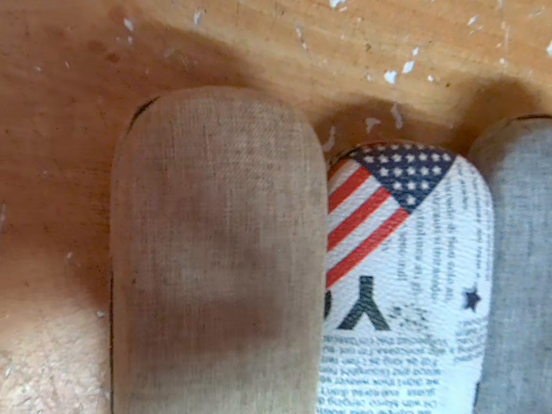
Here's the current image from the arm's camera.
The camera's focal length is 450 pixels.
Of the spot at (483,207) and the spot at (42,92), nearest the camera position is the spot at (42,92).
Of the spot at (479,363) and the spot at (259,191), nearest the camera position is the spot at (259,191).
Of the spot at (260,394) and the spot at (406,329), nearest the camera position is the spot at (260,394).
